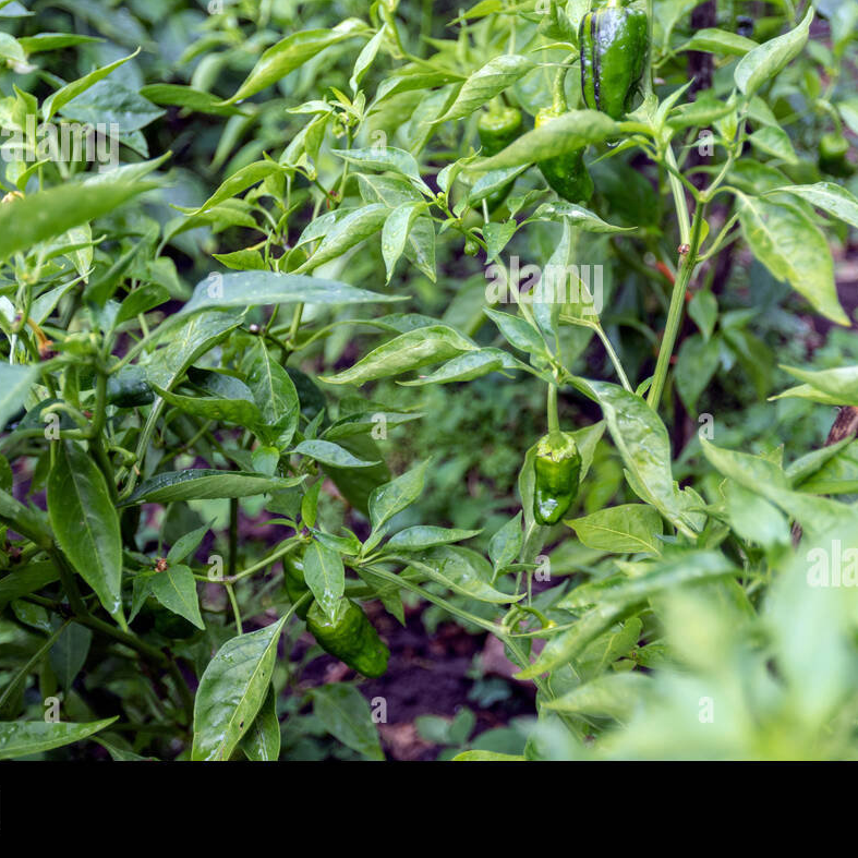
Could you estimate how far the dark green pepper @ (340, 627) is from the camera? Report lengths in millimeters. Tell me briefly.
The depth of the dark green pepper @ (340, 627) is 593mm.

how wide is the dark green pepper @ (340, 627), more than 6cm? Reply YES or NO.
NO.

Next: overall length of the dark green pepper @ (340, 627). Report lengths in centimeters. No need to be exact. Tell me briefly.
Lengthwise, the dark green pepper @ (340, 627) comes in at around 8cm.

